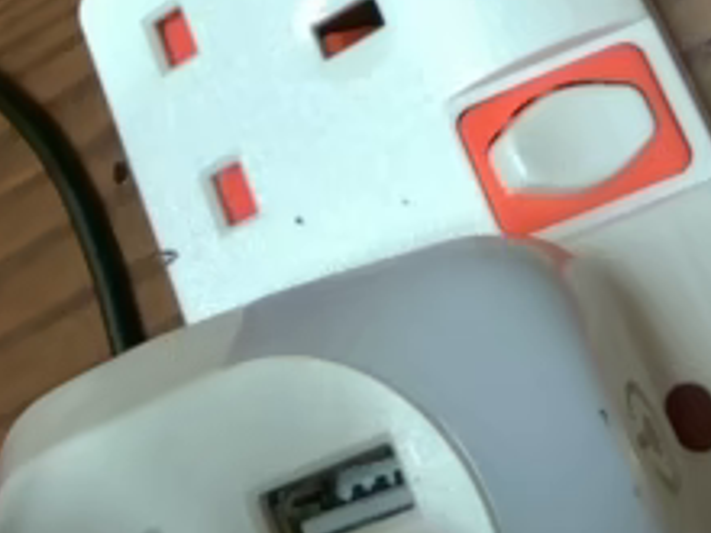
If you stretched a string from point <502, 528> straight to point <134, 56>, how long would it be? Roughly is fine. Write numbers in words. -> eighty-four millimetres
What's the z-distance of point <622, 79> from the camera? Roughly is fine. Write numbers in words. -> one hundred fourteen millimetres
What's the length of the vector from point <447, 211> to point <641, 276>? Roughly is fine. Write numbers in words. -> twenty-two millimetres
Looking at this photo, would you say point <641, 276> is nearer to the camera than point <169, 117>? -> yes
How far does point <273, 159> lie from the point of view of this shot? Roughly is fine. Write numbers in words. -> one hundred twenty-seven millimetres
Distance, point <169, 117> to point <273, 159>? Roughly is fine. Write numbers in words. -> seventeen millimetres
